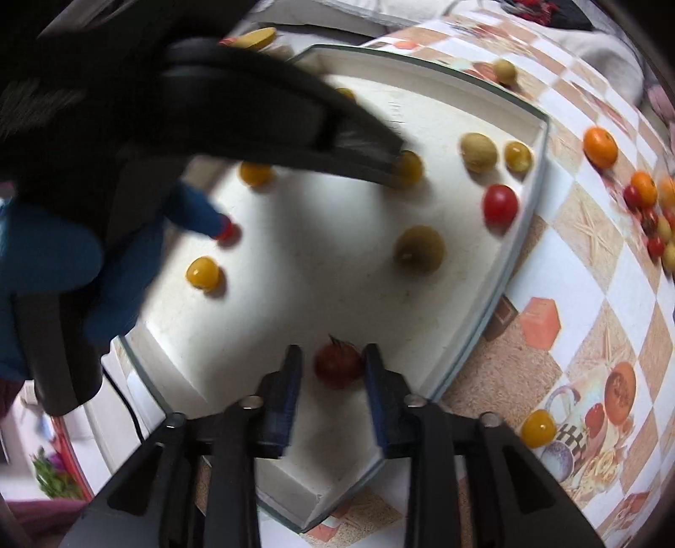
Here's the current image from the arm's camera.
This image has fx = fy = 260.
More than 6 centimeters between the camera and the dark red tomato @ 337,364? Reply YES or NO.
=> YES
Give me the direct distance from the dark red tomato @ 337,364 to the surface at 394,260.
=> 6.3 centimeters
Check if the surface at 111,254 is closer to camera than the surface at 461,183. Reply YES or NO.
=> YES
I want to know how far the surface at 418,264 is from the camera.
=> 11.6 centimeters
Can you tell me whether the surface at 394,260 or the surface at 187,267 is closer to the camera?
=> The surface at 394,260
